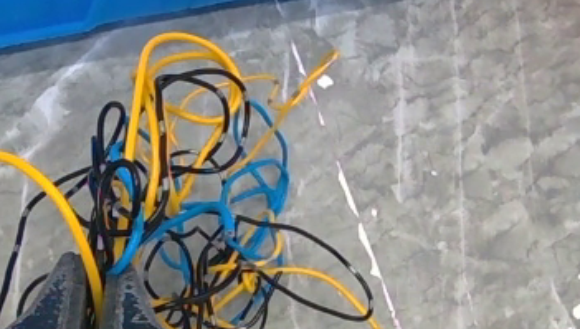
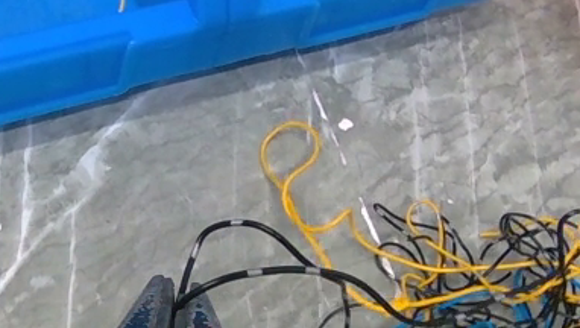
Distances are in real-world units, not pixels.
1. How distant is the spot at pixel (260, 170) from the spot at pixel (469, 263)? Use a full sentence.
The spot at pixel (260, 170) lies at a distance from the spot at pixel (469, 263) of about 10.3 cm.
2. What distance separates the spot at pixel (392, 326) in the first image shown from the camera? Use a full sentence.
Measured from the camera, the spot at pixel (392, 326) in the first image shown is 29.0 cm away.
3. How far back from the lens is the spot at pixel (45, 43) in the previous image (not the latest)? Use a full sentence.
The range from the camera to the spot at pixel (45, 43) in the previous image (not the latest) is 27.8 cm.
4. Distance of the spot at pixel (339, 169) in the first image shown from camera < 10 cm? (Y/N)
N
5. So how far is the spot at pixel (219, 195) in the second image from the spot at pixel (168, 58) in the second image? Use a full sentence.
The 3D distance between the spot at pixel (219, 195) in the second image and the spot at pixel (168, 58) in the second image comes to 6.3 cm.
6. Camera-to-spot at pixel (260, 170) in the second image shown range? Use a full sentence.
From the lens, the spot at pixel (260, 170) in the second image shown is about 29.8 cm away.
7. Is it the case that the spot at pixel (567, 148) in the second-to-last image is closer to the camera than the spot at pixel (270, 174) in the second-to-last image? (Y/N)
N
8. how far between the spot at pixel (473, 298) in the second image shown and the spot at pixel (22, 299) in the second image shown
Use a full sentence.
distance from the spot at pixel (473, 298) in the second image shown to the spot at pixel (22, 299) in the second image shown is roughly 19.2 cm
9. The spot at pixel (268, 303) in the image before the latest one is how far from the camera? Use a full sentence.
Looking through the camera, the spot at pixel (268, 303) in the image before the latest one is about 27.3 cm away.
